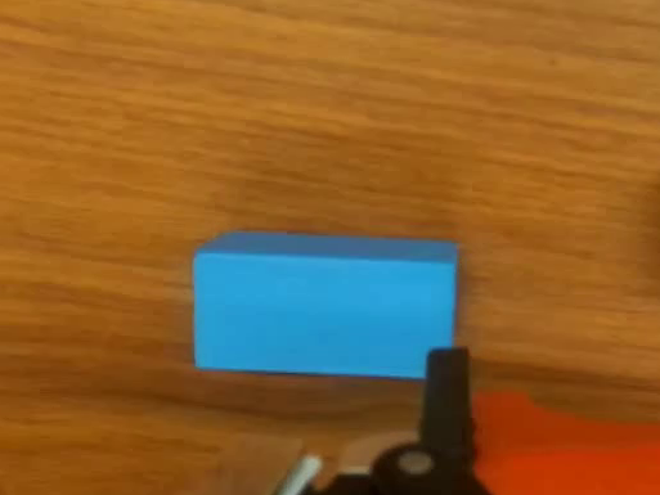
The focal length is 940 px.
1. How far away from the viewer does the blue block at (326, 307) sit? Roughly is fine.
22 cm.
2. I want to know how far the spot at (67, 100) is from the camera. Roughly is fine.
25 cm.
3. How far apart, point to point, are the spot at (255, 7) and the blue block at (326, 307)? Roughly is fine.
8 cm.
